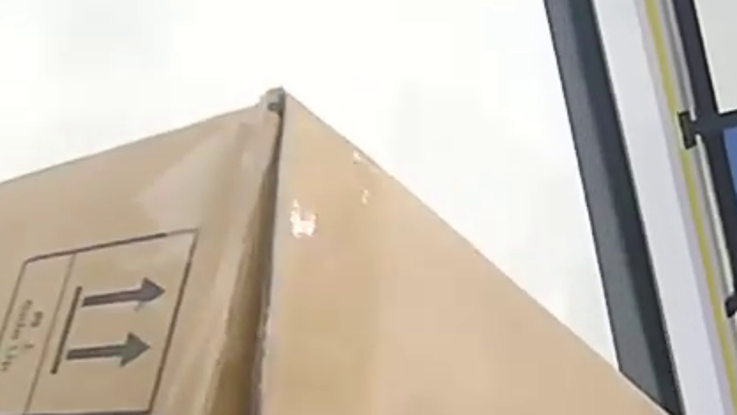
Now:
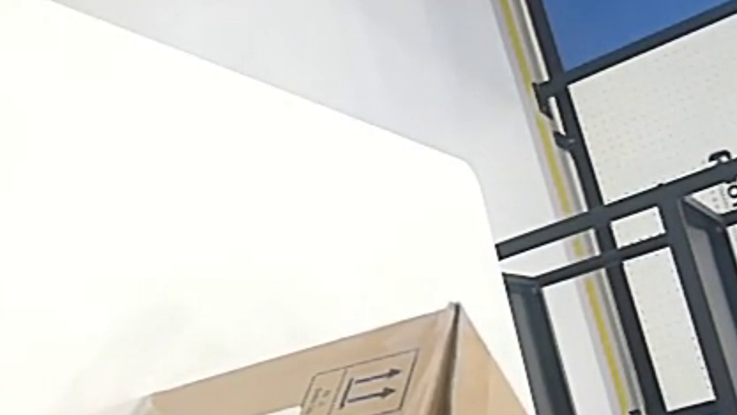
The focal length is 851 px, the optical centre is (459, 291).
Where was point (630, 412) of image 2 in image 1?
[678, 114]
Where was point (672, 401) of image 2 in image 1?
[727, 103]
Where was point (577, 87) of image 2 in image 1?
out of view
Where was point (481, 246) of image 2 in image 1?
out of view
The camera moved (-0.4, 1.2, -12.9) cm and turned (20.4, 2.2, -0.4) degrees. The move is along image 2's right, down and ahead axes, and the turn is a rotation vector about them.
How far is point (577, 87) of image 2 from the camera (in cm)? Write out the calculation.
Match in image 1: out of view, so can't triangulate
Depth by eye ≈ 329.7 cm
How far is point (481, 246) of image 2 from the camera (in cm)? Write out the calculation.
Match in image 1: out of view, so can't triangulate
Depth by eye ≈ 81.4 cm
